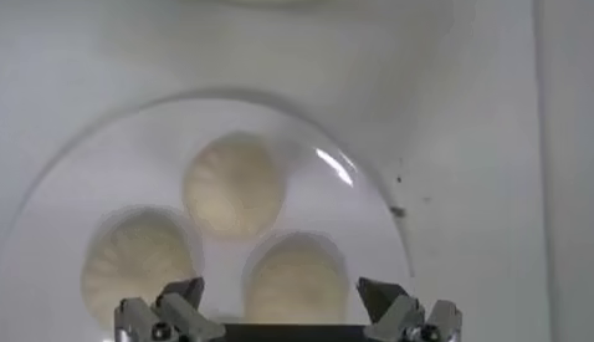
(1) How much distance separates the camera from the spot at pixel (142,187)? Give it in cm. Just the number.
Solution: 31.0
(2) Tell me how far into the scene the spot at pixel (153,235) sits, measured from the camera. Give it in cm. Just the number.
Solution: 30.6
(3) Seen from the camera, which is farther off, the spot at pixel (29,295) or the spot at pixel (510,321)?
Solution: spot at pixel (510,321)
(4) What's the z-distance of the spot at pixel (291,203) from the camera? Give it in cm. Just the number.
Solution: 32.9
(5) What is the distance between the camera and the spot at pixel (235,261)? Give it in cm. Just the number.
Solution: 31.7
